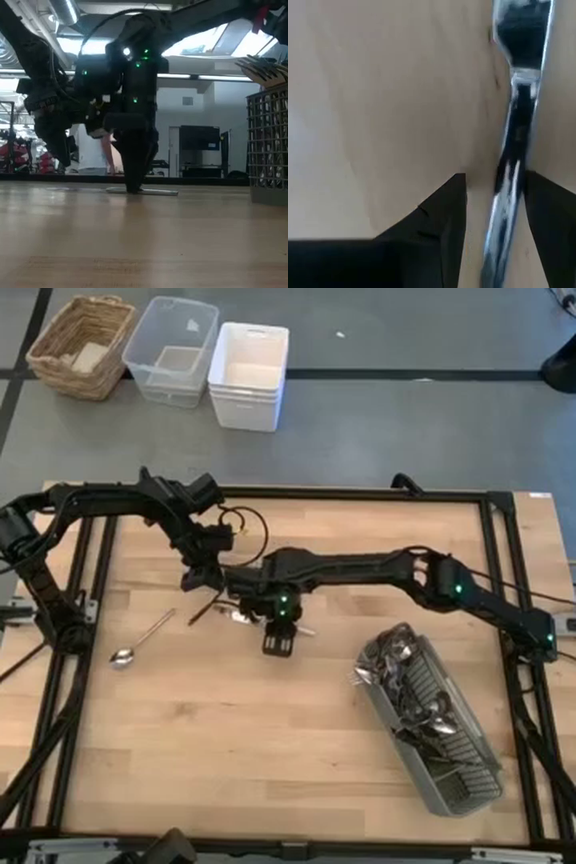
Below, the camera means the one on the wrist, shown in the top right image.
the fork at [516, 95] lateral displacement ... Right by 0.3 inches
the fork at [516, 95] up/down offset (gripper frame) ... Up by 1.5 inches
